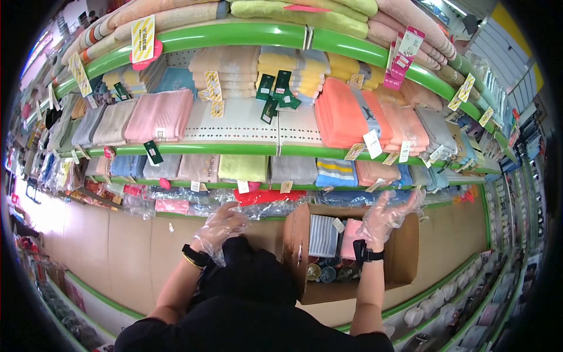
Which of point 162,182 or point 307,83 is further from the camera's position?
point 162,182

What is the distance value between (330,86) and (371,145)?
0.185 metres

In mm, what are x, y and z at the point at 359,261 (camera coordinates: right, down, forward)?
(212, 244, 422)

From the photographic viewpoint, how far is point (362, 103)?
17.43 inches

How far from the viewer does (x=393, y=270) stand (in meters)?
0.608

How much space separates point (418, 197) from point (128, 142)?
30.56 inches

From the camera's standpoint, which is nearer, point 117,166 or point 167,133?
point 167,133

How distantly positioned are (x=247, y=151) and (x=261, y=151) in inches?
1.52

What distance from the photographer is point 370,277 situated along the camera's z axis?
35.8 centimetres

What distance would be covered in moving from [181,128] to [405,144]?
25.08 inches

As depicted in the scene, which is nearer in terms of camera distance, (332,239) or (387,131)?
(387,131)

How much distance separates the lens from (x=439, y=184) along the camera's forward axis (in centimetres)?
81.0

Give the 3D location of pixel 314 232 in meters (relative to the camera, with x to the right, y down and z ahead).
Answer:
(0.157, 0.295, 0.850)

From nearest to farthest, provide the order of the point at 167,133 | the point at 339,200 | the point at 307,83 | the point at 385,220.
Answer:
the point at 385,220 < the point at 167,133 < the point at 307,83 < the point at 339,200

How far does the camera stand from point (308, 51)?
42.7cm

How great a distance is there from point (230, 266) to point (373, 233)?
38.3cm

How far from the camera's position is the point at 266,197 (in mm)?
927

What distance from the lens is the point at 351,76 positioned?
42.6 centimetres

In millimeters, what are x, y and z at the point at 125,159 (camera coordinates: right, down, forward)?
(-723, -59, 599)

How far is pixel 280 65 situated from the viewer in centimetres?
39.6

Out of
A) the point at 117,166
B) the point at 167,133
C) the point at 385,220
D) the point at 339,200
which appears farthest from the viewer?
the point at 339,200

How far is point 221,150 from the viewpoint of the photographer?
18.42 inches

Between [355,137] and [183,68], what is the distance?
0.634 metres
